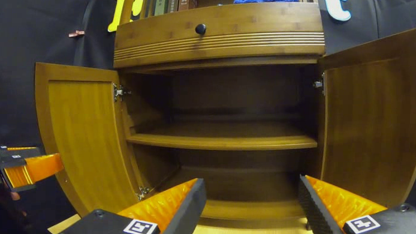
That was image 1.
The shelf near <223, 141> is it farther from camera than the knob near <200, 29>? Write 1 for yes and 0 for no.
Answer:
1
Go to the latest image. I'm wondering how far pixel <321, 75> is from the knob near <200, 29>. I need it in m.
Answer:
0.305
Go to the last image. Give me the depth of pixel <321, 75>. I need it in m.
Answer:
0.371
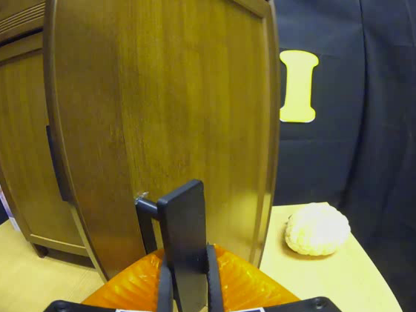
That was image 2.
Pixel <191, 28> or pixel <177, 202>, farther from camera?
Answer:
pixel <191, 28>
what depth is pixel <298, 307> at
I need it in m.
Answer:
0.067
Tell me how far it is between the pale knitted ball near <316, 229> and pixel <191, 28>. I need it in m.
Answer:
0.594
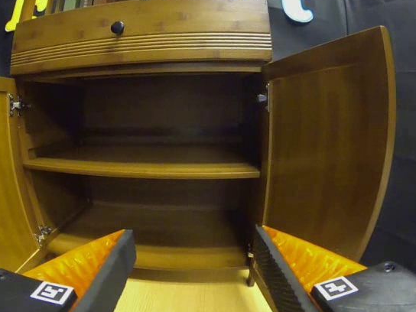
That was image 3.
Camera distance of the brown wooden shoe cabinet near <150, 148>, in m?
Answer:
0.704
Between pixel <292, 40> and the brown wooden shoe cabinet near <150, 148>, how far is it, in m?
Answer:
0.872
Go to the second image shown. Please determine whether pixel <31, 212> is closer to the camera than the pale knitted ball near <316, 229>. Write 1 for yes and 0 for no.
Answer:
1
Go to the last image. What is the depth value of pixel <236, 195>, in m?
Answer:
0.906
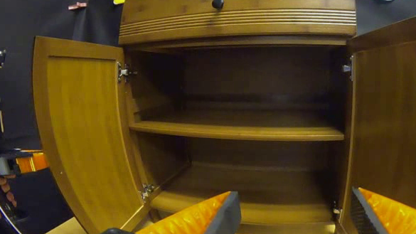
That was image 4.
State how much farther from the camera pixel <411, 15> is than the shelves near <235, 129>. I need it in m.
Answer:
0.169
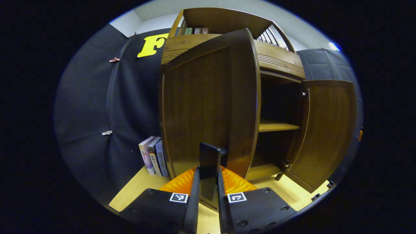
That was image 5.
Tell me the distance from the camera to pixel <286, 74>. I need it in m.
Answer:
0.268
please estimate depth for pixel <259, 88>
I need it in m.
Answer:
0.111
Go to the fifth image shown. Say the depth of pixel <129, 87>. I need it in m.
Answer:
0.633
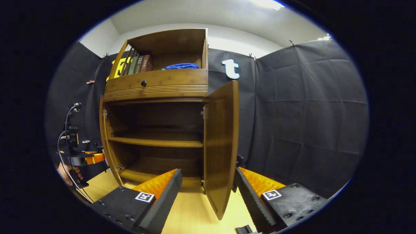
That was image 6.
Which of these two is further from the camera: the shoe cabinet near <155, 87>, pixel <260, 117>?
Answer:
pixel <260, 117>
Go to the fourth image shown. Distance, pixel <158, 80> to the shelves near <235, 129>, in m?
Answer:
0.339
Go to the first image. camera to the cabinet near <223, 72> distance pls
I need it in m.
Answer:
0.801
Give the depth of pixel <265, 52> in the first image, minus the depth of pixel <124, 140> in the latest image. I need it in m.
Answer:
-0.064
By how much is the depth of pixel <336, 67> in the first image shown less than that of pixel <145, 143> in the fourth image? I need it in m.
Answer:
0.375
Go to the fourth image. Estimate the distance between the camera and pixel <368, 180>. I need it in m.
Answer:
0.317
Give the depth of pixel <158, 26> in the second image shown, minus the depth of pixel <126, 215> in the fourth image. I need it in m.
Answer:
-0.423
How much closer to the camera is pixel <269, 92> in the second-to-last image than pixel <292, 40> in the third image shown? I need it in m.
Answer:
0.430
